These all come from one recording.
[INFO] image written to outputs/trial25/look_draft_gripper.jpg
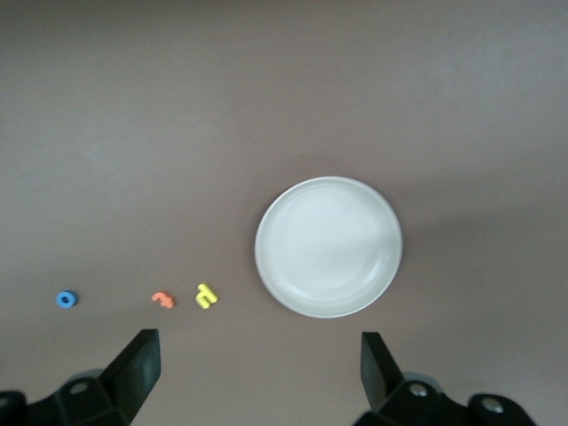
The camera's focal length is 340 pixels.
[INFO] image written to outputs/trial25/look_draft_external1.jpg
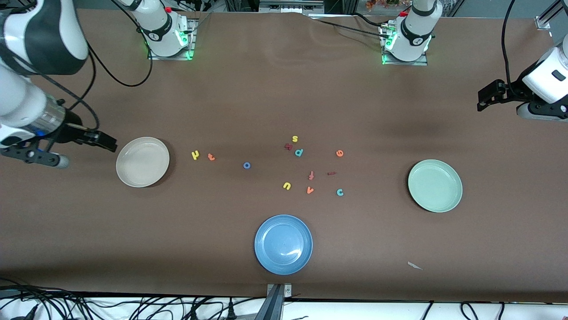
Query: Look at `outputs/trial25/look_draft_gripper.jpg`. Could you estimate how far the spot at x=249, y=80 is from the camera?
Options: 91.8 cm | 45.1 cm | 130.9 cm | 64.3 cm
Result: 45.1 cm
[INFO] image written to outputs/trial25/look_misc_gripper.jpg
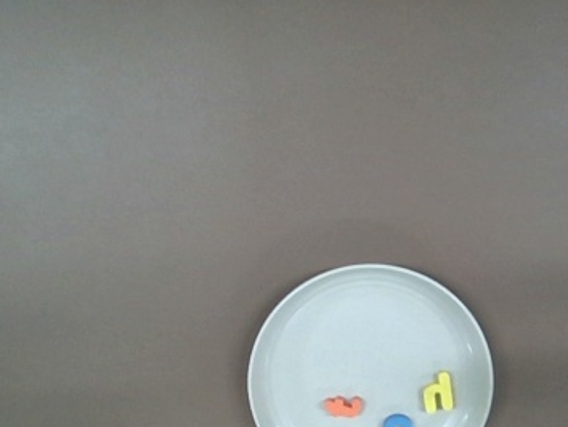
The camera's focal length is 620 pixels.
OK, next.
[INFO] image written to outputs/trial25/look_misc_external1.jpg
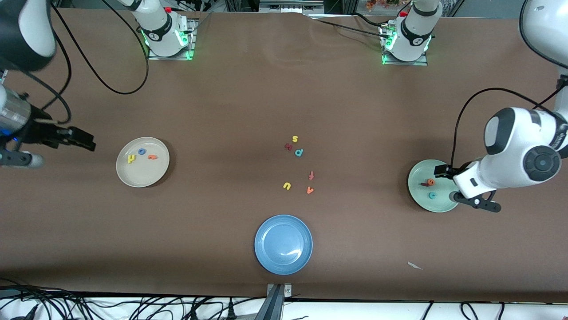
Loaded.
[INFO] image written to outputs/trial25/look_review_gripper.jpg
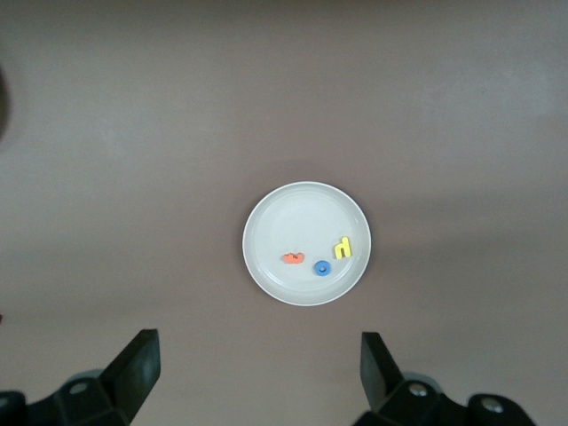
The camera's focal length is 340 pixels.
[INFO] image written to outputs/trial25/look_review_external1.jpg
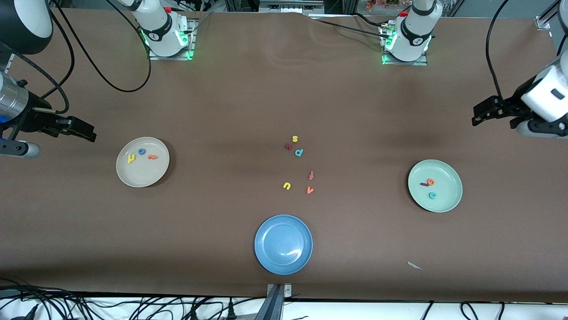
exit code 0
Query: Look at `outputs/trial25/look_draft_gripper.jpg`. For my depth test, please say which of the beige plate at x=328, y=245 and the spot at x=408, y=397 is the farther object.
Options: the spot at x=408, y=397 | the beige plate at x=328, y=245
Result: the beige plate at x=328, y=245
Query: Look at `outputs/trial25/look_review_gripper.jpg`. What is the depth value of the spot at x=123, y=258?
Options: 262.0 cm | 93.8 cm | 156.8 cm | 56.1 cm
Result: 56.1 cm
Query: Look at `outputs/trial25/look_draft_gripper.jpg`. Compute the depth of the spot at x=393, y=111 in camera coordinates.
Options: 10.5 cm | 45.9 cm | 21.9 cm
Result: 45.9 cm
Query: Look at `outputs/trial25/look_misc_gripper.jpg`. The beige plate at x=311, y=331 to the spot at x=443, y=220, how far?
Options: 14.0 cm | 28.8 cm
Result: 14.0 cm
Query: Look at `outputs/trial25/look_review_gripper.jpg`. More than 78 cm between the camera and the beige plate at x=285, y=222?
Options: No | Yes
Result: No
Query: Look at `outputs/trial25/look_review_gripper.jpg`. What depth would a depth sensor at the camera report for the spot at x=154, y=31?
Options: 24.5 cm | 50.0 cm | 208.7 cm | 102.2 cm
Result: 50.0 cm
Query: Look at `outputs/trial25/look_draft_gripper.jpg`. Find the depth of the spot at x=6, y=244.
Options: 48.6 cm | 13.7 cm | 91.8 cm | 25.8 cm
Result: 48.6 cm
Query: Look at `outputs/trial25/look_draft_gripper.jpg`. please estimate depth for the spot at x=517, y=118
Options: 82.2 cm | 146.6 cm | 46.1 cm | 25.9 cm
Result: 46.1 cm
